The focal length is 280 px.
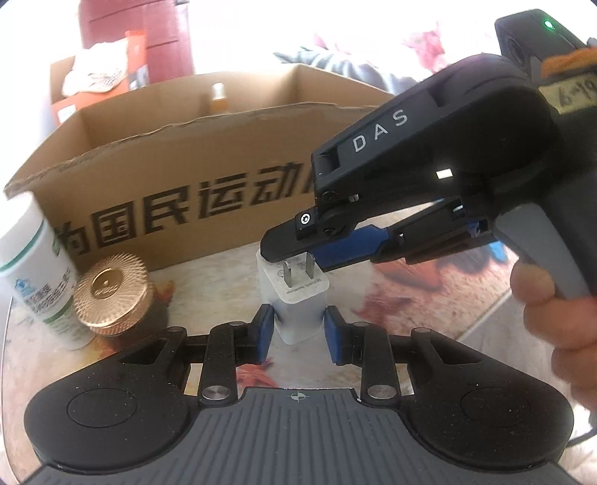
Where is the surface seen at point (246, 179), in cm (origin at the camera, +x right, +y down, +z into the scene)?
(-3.4, -4.3, 17.6)

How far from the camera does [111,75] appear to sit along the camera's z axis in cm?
79.3

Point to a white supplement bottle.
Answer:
(33, 269)

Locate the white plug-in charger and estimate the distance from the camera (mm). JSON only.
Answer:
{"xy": [298, 298], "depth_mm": 124}

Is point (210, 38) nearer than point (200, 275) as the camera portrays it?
No

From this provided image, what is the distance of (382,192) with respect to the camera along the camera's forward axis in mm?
96

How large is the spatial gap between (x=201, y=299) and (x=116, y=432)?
0.470ft

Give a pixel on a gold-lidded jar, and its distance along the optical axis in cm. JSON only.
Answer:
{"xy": [111, 294], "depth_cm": 12.9}

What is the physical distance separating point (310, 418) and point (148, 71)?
6.789ft

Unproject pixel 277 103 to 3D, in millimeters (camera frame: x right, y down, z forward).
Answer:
(-29, -191, 342)

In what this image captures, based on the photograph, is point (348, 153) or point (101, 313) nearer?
point (348, 153)

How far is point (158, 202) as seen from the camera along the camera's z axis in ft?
0.520

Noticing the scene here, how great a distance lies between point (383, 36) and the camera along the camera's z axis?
0.735 m

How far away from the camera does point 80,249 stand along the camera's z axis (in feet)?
0.492

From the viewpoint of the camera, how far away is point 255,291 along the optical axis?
18.8 centimetres

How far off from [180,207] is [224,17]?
1949 mm

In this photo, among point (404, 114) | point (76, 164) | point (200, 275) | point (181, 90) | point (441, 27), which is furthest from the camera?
point (441, 27)

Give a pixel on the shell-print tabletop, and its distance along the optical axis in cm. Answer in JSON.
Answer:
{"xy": [392, 298], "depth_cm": 18.5}

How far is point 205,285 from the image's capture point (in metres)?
0.189

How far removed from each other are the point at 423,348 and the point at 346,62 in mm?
801

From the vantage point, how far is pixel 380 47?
0.694 metres

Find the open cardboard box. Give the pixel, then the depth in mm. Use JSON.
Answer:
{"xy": [186, 186], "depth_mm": 161}
